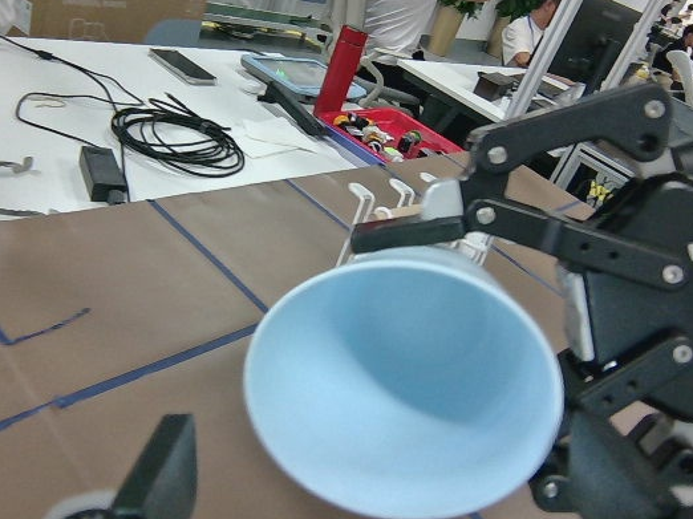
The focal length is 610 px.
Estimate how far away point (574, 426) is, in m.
0.145
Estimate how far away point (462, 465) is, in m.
0.191
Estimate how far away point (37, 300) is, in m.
0.552
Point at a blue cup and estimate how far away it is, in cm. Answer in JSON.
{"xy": [405, 384], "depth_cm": 21.9}
